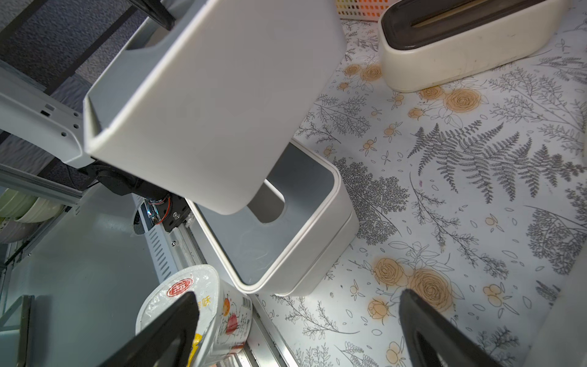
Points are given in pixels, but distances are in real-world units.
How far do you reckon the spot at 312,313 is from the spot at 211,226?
about 15.4 cm
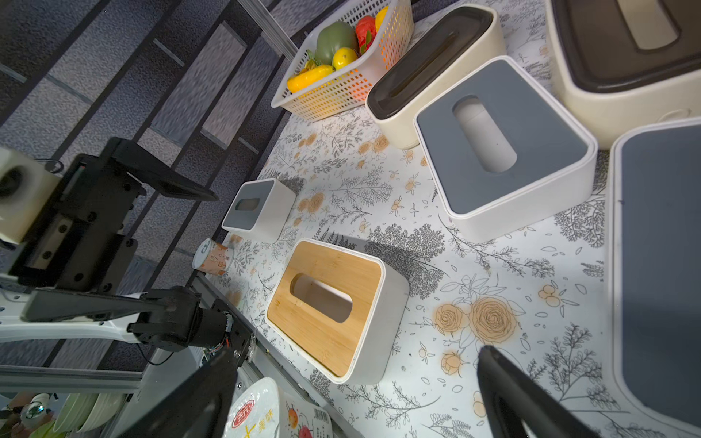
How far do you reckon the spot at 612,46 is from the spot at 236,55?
about 85.6 cm
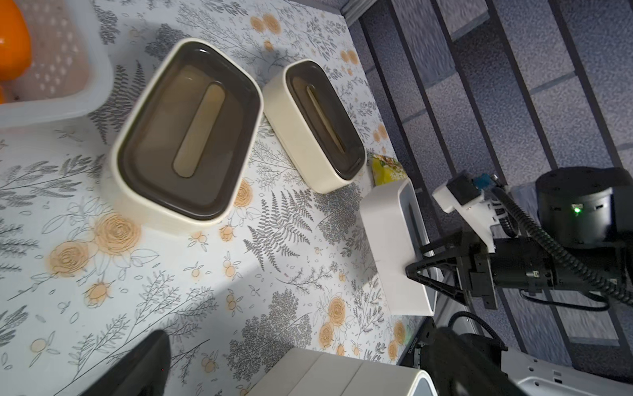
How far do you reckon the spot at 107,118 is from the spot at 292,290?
about 30.1 cm
